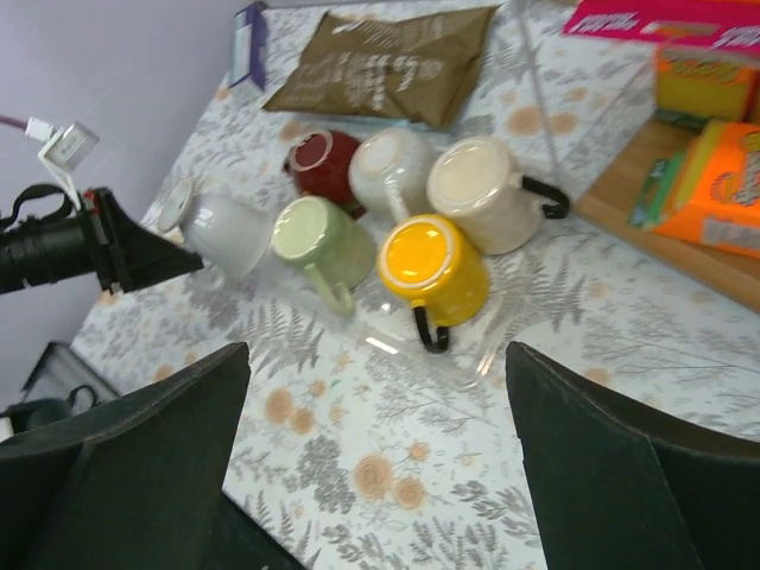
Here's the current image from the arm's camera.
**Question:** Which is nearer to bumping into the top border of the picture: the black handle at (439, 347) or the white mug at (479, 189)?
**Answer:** The white mug

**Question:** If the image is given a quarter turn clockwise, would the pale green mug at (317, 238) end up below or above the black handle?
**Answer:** Above

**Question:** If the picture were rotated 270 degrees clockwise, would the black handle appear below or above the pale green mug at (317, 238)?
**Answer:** Above

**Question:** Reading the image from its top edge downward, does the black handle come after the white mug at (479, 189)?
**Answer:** Yes

